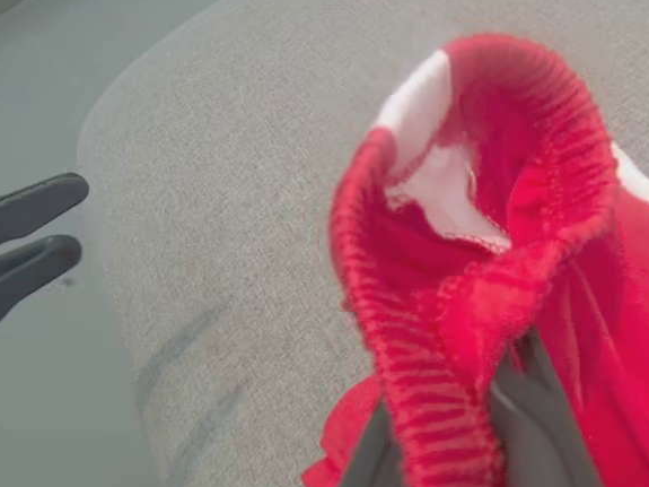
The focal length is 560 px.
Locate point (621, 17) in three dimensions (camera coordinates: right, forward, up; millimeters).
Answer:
(149, 252, 116)

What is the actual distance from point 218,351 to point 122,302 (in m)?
0.078

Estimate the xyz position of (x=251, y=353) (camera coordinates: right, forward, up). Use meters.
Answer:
(-0.029, 0.250, -0.045)

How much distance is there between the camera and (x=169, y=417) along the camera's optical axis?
257 mm

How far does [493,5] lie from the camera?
0.304 meters

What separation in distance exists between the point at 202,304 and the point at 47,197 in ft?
0.298

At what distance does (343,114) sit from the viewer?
30.2 centimetres

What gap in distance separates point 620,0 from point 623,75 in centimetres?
6.6

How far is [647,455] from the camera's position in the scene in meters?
0.124

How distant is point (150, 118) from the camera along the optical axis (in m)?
0.413

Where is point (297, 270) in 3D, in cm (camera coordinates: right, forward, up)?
(-1.1, 25.5, -1.2)

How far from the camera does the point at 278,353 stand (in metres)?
0.239

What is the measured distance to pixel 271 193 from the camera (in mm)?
294

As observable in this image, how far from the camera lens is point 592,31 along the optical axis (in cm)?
25.5

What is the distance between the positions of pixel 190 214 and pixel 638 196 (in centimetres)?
23.1

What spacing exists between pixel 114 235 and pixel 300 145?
0.123m

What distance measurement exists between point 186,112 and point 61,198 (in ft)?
0.635

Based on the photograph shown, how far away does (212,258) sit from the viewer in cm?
29.4
